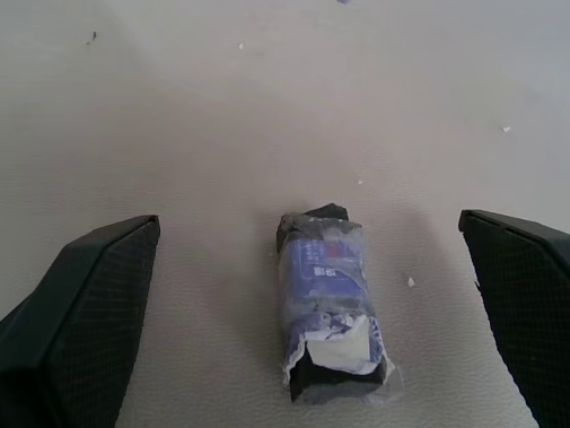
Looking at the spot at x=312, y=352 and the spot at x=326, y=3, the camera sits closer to the spot at x=312, y=352.
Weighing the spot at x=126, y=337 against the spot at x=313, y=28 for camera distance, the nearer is the spot at x=126, y=337.
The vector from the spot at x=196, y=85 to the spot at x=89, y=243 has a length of 8.0 centimeters.
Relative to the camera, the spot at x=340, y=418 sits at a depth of 9.0 centimeters.
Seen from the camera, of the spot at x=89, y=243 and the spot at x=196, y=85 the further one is the spot at x=196, y=85.
